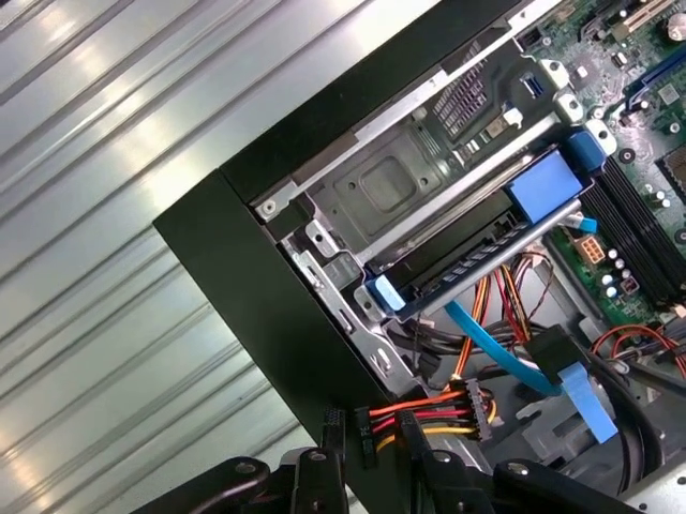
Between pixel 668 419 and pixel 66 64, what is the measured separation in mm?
496

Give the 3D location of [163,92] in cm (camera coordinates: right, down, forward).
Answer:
(-14.5, -13.7, 34.0)

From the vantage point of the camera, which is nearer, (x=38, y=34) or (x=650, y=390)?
(x=650, y=390)

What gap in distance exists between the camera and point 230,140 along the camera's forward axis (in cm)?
34.2

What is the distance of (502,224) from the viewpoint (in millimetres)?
188

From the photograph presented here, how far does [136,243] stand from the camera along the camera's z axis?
0.349 m

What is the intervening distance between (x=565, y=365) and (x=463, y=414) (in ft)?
0.162

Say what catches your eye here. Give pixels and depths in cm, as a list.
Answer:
- disk (472, 241): 18.8 cm
- power connector (364, 427): 16.2 cm

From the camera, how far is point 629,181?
0.313 meters

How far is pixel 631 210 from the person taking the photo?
31.5 centimetres

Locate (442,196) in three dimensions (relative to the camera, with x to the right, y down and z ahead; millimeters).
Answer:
(44, -29, 187)

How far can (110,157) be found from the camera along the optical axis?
344 millimetres

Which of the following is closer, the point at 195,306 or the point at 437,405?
the point at 437,405

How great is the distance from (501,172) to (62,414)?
389mm

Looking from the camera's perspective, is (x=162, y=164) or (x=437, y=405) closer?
(x=437, y=405)

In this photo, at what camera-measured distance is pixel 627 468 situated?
21.8 cm

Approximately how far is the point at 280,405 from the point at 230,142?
21.9 cm

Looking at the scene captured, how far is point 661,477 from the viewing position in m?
0.184
